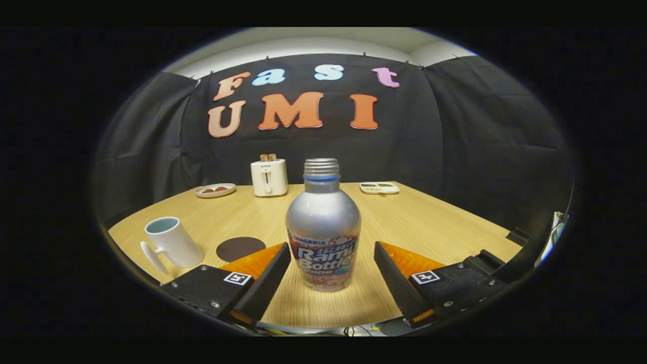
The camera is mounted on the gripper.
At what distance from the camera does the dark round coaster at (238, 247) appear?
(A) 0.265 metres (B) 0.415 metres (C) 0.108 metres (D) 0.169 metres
A
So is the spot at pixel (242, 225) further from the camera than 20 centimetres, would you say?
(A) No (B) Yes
B
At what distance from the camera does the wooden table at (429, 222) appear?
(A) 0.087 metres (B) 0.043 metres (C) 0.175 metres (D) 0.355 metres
D
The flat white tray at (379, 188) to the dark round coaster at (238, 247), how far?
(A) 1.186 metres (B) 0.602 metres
B
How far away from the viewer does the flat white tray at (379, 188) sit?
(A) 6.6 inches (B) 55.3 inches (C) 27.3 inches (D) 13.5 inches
C
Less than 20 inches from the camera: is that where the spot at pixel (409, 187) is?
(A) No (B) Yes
A
